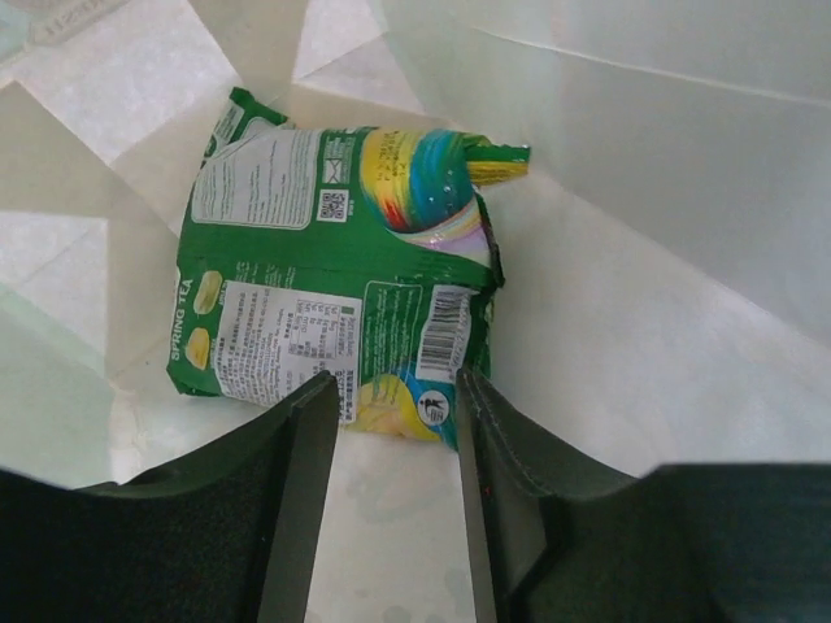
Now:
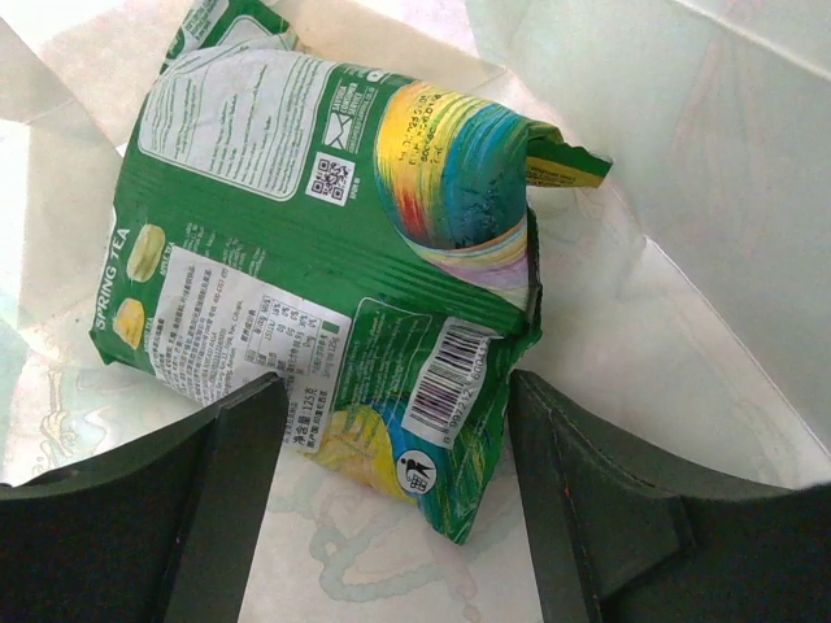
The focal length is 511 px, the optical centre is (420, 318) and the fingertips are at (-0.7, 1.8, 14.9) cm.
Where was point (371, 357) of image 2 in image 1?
[382, 331]
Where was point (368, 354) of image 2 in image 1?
[379, 329]
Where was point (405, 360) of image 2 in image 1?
[409, 328]
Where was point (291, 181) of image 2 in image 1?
[305, 214]
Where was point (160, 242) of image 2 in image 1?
[218, 281]
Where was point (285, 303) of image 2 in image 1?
[313, 301]
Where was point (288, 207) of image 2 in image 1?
[306, 232]
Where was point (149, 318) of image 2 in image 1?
[213, 339]
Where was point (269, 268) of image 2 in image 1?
[299, 279]
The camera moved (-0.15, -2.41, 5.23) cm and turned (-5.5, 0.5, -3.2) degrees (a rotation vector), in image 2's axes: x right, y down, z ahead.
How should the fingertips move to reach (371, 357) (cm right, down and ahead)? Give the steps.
In image 1: (382, 331)
Lens distortion: small
Corrected for the turn = (382, 331) rotated by (5.5, -0.5, 3.2) degrees = (378, 280)
Disparity in y = 280 - 357 = -77 px
Pixels from centre = 280 - 318 = -38 px
Depth = (focal length * move down - pixels from centre * move ahead) / disparity = (511 * (-2.41) - (-38) * 5.23) / (-77) = (-1231.51 - (-198.74)) / (-77) = -1032.77 / (-77) = 13.4 cm
Right of the camera = (x - centre x) * depth / focal length = (371 - 420) * 13.4 / 511 = -1.3 cm
Down from the camera = (y - centre y) * depth / focal length = (357 - 318) * 13.4 / 511 = 1.0 cm
From the fingertips = (right, down, depth) - fingertips = (-1.3, 1.0, 13.4) - (-0.7, 1.8, 14.9) = (-0.6, -0.8, -1.5) cm
Would the fingertips close on that exact spot? maybe
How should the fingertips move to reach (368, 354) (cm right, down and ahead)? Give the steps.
In image 1: (379, 329)
Lens distortion: small
Corrected for the turn = (379, 329) rotated by (5.5, -0.5, 3.2) degrees = (375, 277)
Disparity in y = 277 - 354 = -77 px
Pixels from centre = 277 - 318 = -41 px
Depth = (focal length * move down - pixels from centre * move ahead) / disparity = (511 * (-2.41) - (-41) * 5.23) / (-77) = (-1231.51 - (-214.43)) / (-77) = -1017.08 / (-77) = 13.2 cm
Right of the camera = (x - centre x) * depth / focal length = (368 - 420) * 13.2 / 511 = -1.3 cm
Down from the camera = (y - centre y) * depth / focal length = (354 - 318) * 13.2 / 511 = 0.9 cm
From the fingertips = (right, down, depth) - fingertips = (-1.3, 0.9, 13.2) - (-0.7, 1.8, 14.9) = (-0.6, -0.9, -1.7) cm
Would the fingertips close on that exact spot? no
